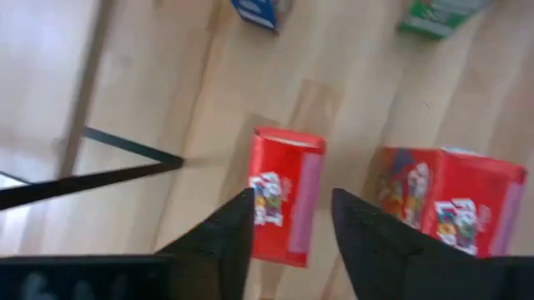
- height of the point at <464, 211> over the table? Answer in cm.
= 12.4
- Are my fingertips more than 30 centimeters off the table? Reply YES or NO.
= NO
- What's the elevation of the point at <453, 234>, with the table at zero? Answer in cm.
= 12.5
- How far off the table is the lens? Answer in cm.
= 26.8
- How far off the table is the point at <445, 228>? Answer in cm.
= 12.4
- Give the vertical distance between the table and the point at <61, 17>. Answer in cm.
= 14.5
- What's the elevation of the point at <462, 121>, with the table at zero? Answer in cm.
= 0.0
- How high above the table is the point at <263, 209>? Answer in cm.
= 12.8
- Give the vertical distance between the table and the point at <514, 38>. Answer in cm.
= 0.0
